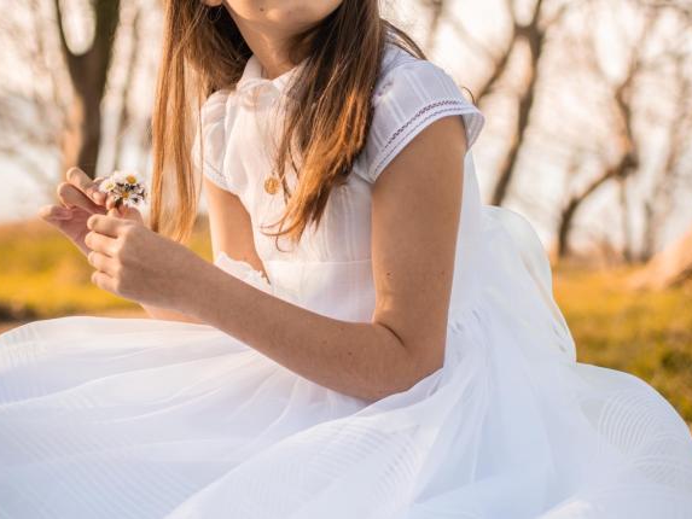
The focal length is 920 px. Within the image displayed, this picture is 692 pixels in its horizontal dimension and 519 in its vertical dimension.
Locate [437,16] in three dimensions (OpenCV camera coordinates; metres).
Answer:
(0.63, -1.67, 6.34)

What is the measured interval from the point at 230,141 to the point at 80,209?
0.33m

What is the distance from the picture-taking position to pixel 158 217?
207cm

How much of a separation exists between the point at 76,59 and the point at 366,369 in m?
5.77

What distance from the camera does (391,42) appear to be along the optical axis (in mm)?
1606

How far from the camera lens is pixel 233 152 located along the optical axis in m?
1.80

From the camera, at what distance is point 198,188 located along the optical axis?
2.00m

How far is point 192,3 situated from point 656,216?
8.73 metres

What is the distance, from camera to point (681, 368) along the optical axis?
158 inches

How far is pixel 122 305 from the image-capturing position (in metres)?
6.45

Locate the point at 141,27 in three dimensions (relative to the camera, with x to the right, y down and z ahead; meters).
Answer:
(-1.46, -1.66, 6.62)

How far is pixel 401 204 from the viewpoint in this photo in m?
1.41

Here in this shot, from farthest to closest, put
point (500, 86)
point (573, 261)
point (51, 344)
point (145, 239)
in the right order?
point (573, 261) > point (500, 86) > point (51, 344) > point (145, 239)

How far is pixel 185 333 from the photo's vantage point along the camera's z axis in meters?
1.78

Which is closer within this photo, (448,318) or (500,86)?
(448,318)

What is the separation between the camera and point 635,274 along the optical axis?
6823 mm

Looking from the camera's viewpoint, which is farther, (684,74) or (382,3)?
(684,74)

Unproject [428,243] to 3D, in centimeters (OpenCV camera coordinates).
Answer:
(13, -2, 141)

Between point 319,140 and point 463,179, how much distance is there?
24cm

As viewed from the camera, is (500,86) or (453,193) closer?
(453,193)

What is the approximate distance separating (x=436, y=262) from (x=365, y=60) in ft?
1.20

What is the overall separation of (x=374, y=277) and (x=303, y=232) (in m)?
0.23

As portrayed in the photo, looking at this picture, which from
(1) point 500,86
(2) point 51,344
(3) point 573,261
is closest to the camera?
(2) point 51,344
